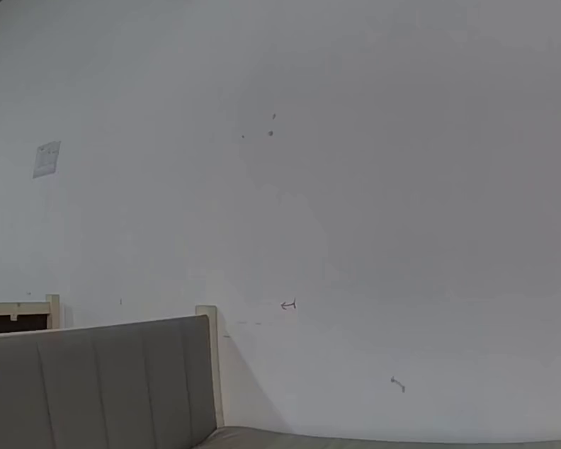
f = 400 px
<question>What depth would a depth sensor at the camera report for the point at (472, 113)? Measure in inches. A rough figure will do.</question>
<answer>42 in</answer>
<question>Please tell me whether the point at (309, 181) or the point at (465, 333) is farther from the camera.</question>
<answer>The point at (309, 181)</answer>
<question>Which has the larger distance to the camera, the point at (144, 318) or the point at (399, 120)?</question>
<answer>The point at (144, 318)</answer>
